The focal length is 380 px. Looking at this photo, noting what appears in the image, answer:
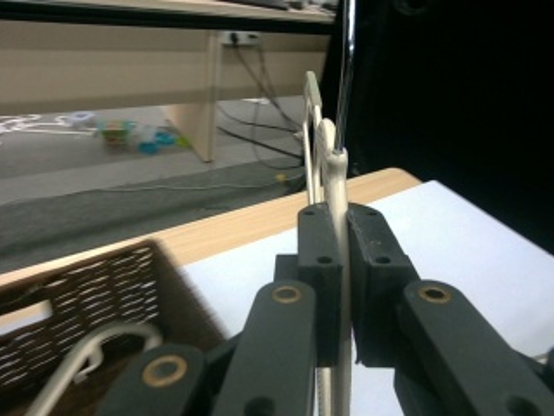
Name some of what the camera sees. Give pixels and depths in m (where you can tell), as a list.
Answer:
- cream plastic hanger (331,163)
- brown wicker basket (70,293): 0.325 m

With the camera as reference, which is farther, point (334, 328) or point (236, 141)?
point (236, 141)

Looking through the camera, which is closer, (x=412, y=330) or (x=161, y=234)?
(x=412, y=330)

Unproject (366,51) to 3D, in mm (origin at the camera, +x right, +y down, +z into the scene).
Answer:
(340, -595, 1399)

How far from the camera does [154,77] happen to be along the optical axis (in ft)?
5.050

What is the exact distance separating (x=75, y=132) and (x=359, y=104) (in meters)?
1.428

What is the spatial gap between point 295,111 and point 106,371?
1796 millimetres

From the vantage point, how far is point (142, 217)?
1.539 meters

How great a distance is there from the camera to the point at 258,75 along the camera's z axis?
5.691 ft

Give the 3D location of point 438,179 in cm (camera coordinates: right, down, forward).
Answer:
(57.5, -10.2, 129.0)

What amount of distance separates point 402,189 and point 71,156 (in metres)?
1.618

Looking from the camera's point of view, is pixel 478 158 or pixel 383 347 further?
pixel 478 158

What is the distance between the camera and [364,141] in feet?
5.177

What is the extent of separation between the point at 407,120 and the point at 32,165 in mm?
1595

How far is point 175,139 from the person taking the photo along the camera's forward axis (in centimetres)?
201.3

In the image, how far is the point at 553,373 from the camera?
0.050 m

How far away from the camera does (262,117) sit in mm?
2378

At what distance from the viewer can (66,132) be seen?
77.15 inches
